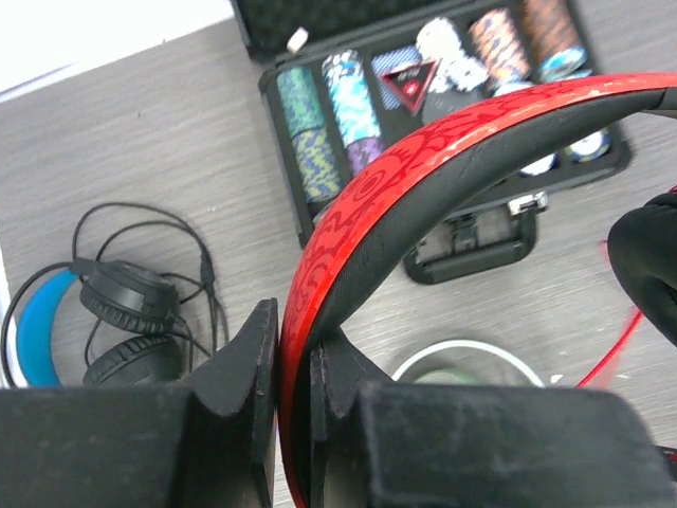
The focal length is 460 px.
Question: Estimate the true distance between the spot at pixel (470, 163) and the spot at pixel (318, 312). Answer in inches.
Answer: 2 inches

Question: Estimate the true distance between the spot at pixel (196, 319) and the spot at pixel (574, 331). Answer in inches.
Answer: 16 inches

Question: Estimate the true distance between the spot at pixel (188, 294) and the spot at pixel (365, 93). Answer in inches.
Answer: 12 inches

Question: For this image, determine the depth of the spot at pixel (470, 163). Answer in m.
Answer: 0.10 metres

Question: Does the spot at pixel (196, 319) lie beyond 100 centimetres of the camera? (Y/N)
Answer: N

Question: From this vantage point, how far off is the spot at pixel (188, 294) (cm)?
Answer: 52 centimetres

